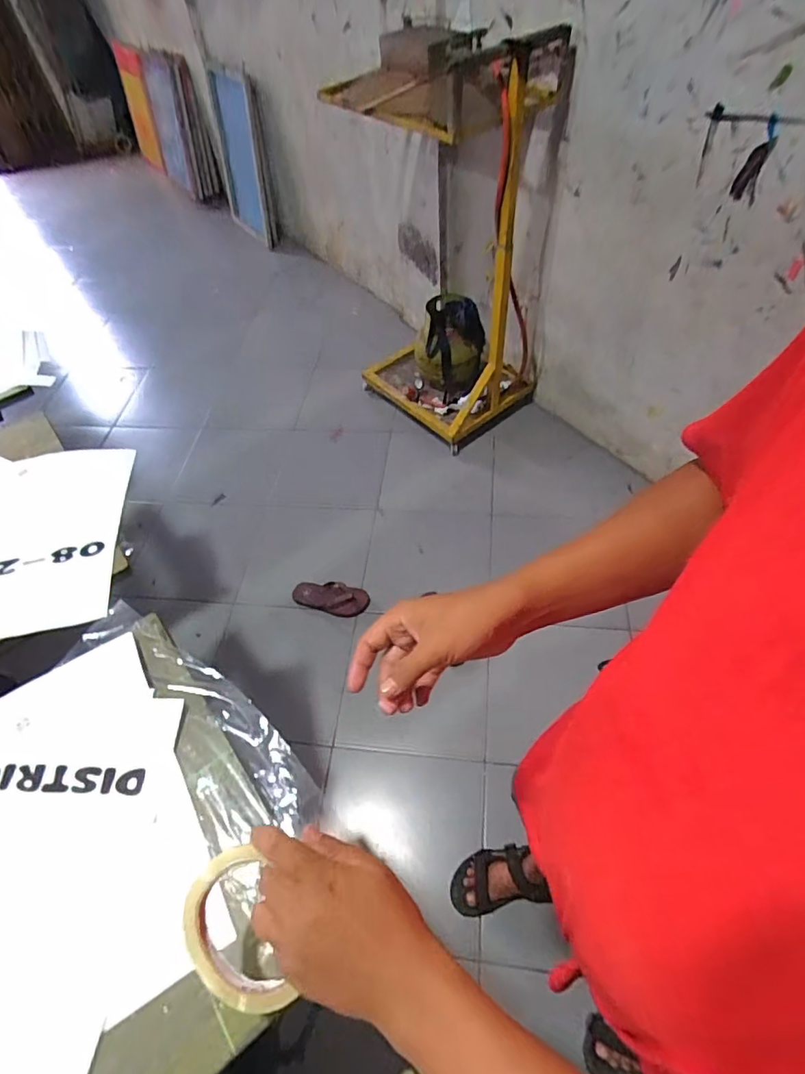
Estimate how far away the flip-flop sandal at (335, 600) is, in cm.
170.1
